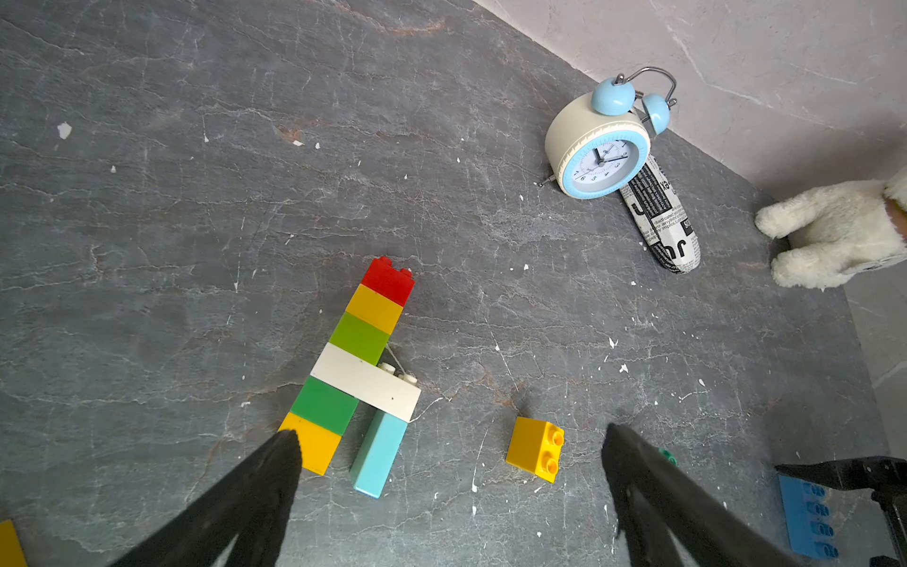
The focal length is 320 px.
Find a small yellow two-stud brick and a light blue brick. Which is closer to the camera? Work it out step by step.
Small yellow two-stud brick: at (536, 442), depth ≈ 21.6 cm
Light blue brick: at (373, 463), depth ≈ 17.8 cm
Comparison: 17.8 < 21.6
Closer: light blue brick
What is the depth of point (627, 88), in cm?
25.6
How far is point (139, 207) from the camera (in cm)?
19.9
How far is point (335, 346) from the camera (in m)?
0.19
